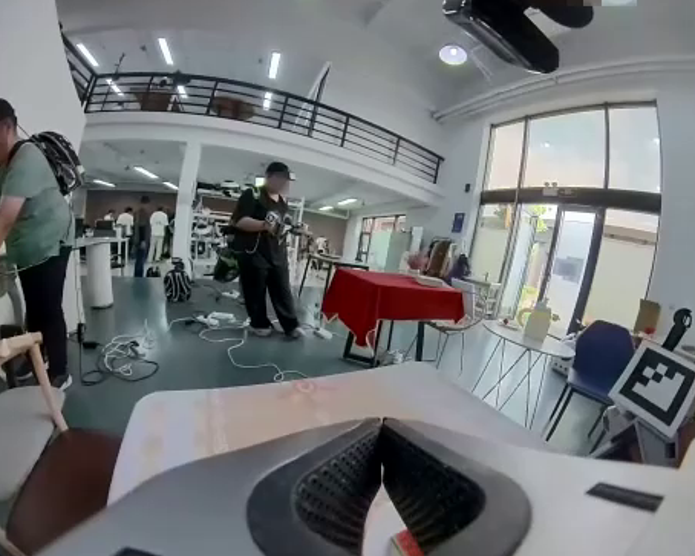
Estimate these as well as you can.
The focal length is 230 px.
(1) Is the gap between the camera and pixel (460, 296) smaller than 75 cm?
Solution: no
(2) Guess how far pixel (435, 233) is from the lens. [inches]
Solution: Close to 211 in.
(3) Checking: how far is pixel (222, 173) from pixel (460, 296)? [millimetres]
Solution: Just about 5826 mm.
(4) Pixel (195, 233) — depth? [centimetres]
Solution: Estimated at 374 cm.
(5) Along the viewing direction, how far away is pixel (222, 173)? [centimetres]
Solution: It's roughly 511 cm from the lens.
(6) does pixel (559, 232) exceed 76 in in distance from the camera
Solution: yes
